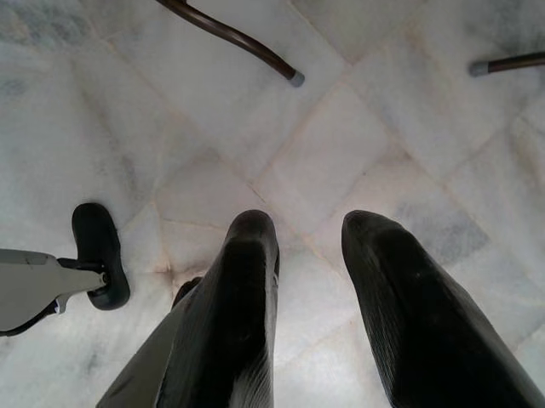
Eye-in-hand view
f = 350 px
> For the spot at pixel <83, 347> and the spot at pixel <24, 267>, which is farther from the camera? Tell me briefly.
It's the spot at pixel <83, 347>.
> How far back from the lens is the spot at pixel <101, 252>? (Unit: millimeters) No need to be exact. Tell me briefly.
The depth is 604 millimeters.
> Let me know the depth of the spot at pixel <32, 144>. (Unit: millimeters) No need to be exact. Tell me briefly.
Its depth is about 637 millimeters.
